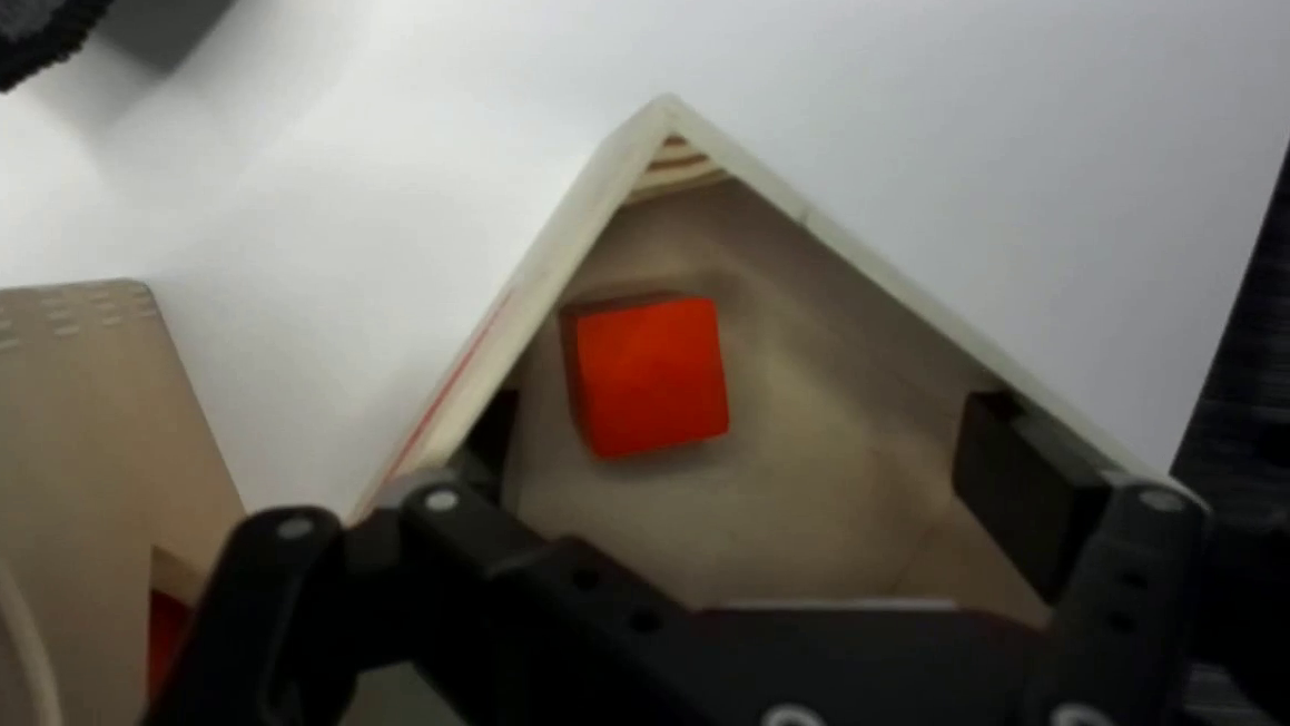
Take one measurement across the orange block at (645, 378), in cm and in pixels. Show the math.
Real span ≈ 3.3 cm
Endpoints: (636, 302), (654, 449)
Span in the image = √((654 - 636)² + (449 - 302)²) = 148 px
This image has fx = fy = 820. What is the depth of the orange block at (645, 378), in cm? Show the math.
Distance = focal length × real span / span in the image = 820 × 3.3 / 148 = 18.3 cm
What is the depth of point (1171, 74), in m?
0.213
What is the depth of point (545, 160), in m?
0.192
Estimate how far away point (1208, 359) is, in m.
0.224
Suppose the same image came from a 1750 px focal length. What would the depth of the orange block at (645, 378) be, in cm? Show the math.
Distance = focal length × real span / span in the image = 1750 × 3.3 / 148 = 39.0 cm
